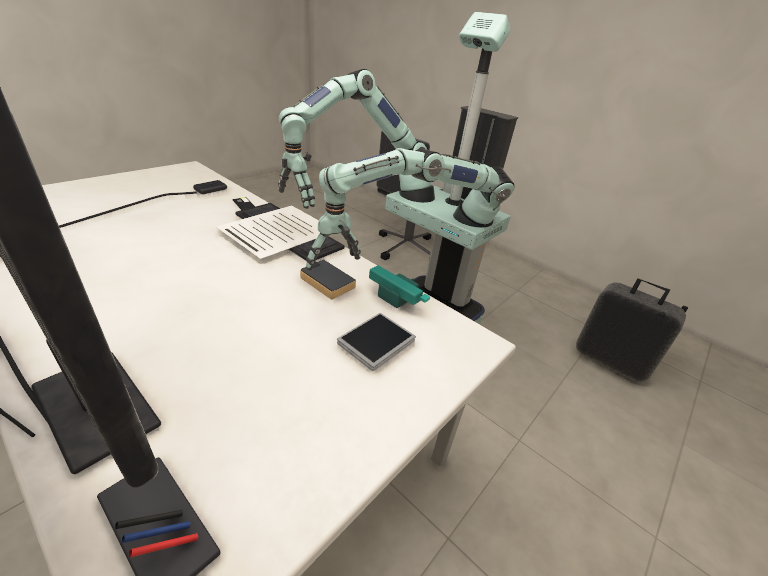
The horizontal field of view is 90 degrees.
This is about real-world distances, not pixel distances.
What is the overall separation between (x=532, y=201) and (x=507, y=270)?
0.585 m

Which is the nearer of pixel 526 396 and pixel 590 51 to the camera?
pixel 526 396

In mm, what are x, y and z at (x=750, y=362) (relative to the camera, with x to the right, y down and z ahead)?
(2374, 483, 2509)

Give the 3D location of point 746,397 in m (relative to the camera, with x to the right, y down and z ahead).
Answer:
(2.100, 0.634, 2.244)

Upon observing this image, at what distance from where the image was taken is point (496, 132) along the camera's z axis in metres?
1.700

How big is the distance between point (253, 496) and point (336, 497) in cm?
17.3

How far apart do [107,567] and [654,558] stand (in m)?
1.803

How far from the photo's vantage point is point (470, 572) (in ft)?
4.534

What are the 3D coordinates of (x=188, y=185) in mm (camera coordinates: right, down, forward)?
(-1052, -552, 2085)

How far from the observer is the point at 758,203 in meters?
2.228

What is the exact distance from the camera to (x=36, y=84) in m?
2.739

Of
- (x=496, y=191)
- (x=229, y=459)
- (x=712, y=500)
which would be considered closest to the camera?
(x=229, y=459)

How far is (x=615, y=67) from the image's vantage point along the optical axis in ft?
8.007

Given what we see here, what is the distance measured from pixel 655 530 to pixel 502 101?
2.809 meters

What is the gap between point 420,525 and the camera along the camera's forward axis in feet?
4.902

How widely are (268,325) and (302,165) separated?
62.8cm

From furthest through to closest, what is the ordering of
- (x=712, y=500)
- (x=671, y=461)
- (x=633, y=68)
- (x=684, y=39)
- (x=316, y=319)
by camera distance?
(x=633, y=68), (x=684, y=39), (x=671, y=461), (x=712, y=500), (x=316, y=319)

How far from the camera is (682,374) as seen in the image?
92.49 inches

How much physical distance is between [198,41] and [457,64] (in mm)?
2234

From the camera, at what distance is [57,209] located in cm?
172.5

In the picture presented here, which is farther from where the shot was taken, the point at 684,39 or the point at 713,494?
the point at 684,39

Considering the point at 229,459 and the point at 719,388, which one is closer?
the point at 229,459

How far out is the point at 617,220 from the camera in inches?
108.28
